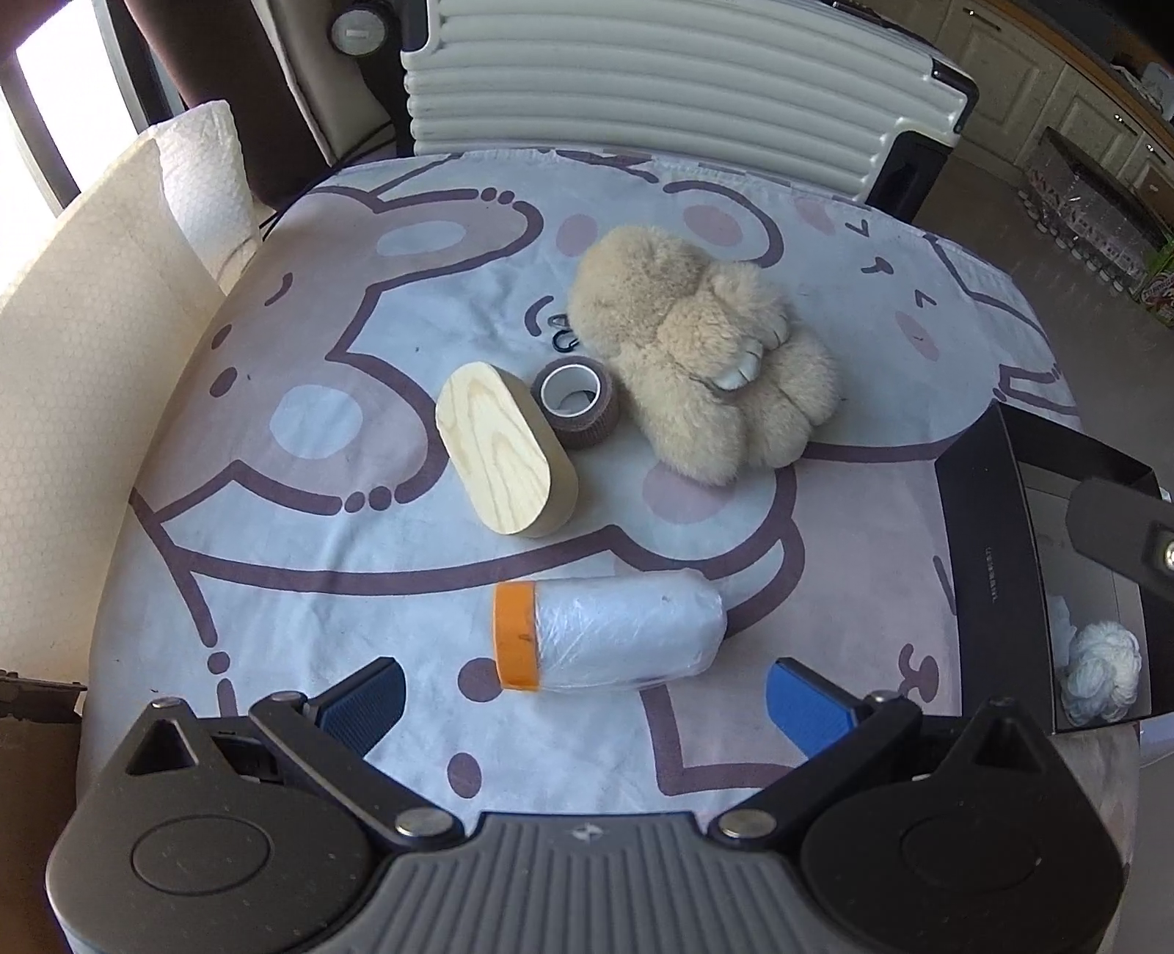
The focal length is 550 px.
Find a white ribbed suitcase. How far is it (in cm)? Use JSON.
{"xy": [646, 81], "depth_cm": 31.5}
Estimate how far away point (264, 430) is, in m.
0.28
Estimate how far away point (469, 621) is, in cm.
24.1
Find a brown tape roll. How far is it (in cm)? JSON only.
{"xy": [577, 399], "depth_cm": 26.2}
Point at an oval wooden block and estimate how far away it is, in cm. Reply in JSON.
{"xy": [502, 458], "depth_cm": 23.9}
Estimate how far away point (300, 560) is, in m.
0.25
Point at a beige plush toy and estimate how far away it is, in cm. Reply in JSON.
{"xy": [705, 359], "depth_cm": 23.1}
